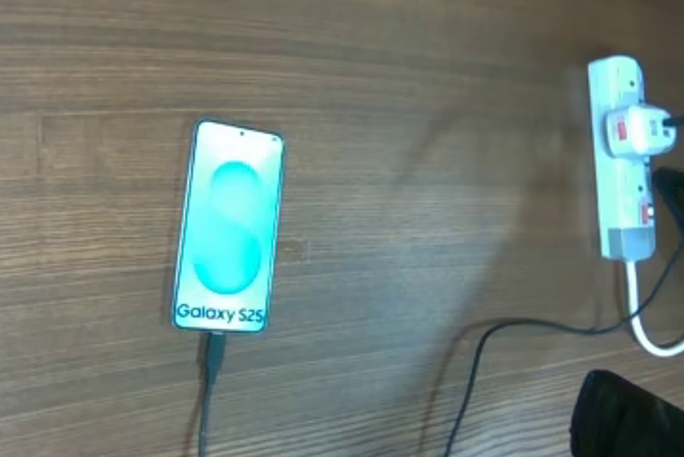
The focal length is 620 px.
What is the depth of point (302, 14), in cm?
49.0
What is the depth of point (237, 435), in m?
0.434
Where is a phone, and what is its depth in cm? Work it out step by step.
Location: (235, 167)
Edge pixels: (217, 330), (241, 129)
Size in pixels = √((241 − 217)² + (330 − 129)²) = 202 px
Physical size ≈ 14.3 cm
Distance = focal length × physical size / size in pixels = 620 × 14.3 / 202 = 43.9 cm
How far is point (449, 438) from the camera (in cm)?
51.6
